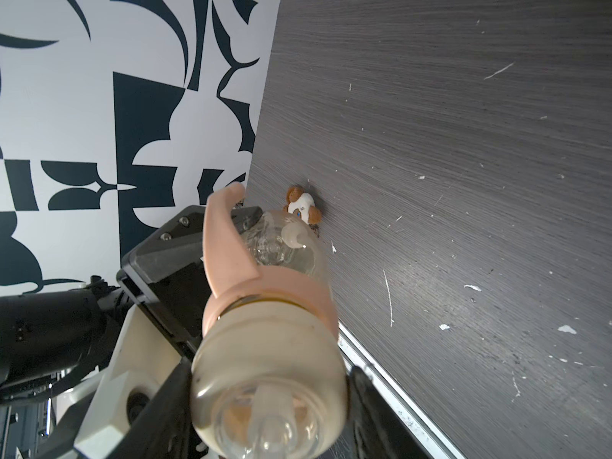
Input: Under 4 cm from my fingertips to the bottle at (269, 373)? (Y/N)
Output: Y
